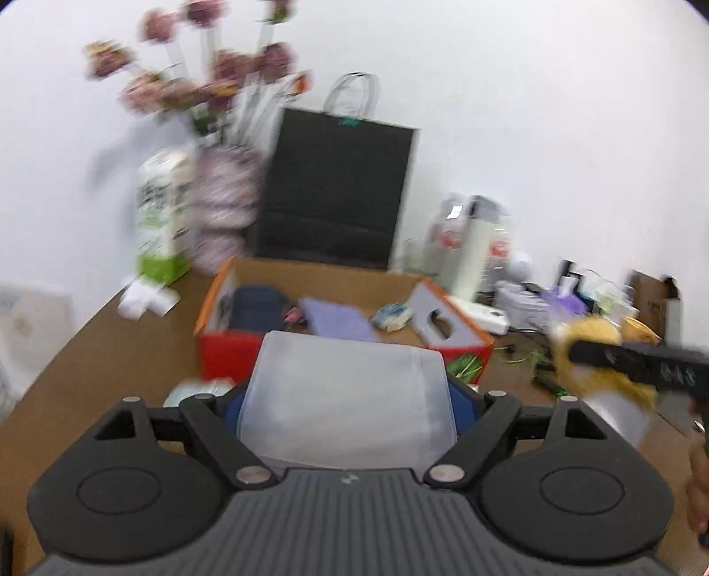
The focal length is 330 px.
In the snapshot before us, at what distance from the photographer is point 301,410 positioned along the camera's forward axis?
0.371 ft

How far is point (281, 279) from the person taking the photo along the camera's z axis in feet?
1.664

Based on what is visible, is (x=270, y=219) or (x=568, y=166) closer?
(x=270, y=219)

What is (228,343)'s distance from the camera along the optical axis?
0.942 feet

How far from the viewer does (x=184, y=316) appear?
16.90 inches

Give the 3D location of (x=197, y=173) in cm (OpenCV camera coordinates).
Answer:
(-27.4, -22.0, 51.3)

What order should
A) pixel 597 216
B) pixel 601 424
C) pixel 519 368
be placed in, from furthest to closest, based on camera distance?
pixel 597 216
pixel 519 368
pixel 601 424

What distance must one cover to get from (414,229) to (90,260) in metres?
0.804

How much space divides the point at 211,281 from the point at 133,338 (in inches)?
8.78

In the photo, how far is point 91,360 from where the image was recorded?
0.292 m

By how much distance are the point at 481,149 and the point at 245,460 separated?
30.20 inches

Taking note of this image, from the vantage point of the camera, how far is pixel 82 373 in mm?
270

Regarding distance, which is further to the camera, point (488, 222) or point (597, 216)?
point (597, 216)

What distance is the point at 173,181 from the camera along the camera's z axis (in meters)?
0.448

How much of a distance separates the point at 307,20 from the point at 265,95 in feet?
0.644

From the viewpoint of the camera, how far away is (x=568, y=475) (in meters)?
0.050

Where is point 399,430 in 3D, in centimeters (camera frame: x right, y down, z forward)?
(1.7, 4.7, 10.9)

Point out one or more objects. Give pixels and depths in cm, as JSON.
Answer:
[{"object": "translucent plastic box", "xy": [350, 399], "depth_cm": 11.9}]
